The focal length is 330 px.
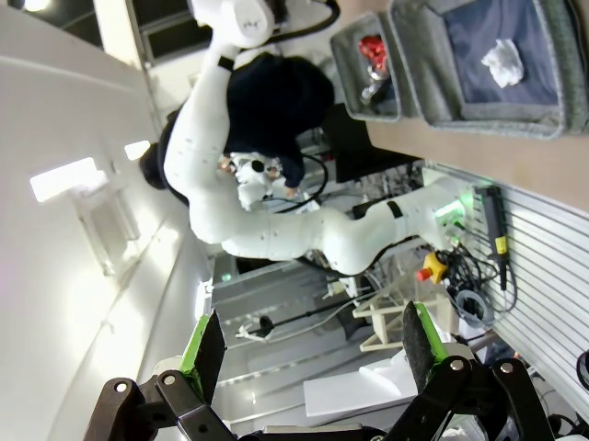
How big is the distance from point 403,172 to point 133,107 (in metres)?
4.124

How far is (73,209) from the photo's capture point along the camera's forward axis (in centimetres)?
232.8

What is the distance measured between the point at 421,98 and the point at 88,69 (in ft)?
13.304

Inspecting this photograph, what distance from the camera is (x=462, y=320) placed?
0.987 metres

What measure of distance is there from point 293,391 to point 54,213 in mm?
2725

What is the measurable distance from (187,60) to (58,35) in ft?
10.988

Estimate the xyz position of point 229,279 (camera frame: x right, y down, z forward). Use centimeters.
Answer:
(-106.0, 85.3, 553.4)

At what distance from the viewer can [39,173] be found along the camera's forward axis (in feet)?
6.329

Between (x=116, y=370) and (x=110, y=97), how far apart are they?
333.2 cm

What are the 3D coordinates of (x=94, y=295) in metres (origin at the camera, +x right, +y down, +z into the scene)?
(-1.537, 0.516, 2.267)

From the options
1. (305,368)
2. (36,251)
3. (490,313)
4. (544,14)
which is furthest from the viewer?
(305,368)

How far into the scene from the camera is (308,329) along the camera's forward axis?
408.7 cm

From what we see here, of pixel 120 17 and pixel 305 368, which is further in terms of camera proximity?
pixel 120 17

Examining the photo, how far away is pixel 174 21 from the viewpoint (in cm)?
523.0

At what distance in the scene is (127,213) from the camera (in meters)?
3.407

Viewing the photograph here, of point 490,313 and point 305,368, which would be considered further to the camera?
point 305,368

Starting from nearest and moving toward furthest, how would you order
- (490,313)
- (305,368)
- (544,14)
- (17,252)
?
(544,14)
(490,313)
(17,252)
(305,368)

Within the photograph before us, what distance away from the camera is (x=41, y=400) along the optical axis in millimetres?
1276

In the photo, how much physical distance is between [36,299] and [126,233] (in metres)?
1.715

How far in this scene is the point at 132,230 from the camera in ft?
11.224

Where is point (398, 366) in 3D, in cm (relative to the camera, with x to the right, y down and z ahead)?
(35.5, 46.6, 104.4)

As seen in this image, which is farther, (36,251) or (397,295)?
(397,295)

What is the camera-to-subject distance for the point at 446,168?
85.5cm
